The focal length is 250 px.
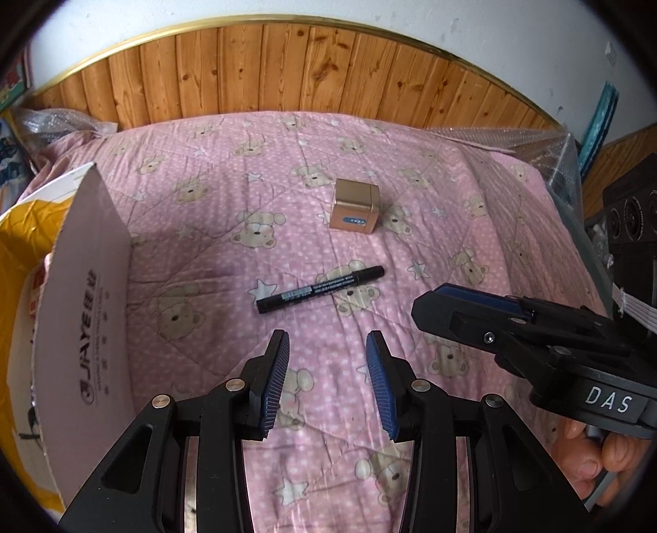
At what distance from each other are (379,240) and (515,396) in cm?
26.9

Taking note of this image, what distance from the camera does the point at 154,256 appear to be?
250mm

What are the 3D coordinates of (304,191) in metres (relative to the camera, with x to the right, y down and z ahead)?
(-0.026, -0.110, 0.340)

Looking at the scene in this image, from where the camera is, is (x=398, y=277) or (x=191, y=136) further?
(x=191, y=136)

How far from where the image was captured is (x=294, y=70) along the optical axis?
1.495ft

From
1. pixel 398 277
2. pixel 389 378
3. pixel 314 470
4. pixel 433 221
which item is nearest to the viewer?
pixel 389 378

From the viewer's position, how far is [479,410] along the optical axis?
61 mm

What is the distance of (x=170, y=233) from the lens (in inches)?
10.70

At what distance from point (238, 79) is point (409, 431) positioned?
66.0 cm

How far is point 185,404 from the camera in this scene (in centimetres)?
6.6

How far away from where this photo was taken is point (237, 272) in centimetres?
25.4

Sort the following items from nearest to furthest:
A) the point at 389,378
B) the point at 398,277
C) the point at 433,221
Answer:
the point at 389,378 < the point at 398,277 < the point at 433,221

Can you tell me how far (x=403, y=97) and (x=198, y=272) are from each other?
2.208ft

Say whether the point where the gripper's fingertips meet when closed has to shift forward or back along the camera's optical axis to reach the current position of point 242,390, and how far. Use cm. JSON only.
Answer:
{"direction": "back", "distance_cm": 5.8}

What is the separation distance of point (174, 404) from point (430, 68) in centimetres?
80.9

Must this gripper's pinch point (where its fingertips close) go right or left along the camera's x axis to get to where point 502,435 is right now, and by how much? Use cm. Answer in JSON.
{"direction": "right", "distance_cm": 5.2}

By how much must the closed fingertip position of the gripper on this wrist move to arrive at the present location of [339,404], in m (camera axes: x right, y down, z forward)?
(0.014, 0.083, 0.062)

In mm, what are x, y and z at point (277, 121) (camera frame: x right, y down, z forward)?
(-101, -327, 473)

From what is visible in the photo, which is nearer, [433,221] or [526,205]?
[433,221]

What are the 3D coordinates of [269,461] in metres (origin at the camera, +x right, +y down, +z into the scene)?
(-0.044, 0.157, 0.155)

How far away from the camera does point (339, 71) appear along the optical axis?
477 mm

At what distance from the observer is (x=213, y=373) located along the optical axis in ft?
0.632

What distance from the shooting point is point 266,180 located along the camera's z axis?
0.347m

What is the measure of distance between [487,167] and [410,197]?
34.0 centimetres

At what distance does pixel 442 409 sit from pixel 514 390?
265 mm

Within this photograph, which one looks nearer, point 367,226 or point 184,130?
point 367,226

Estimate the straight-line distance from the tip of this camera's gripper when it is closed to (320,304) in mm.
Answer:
116
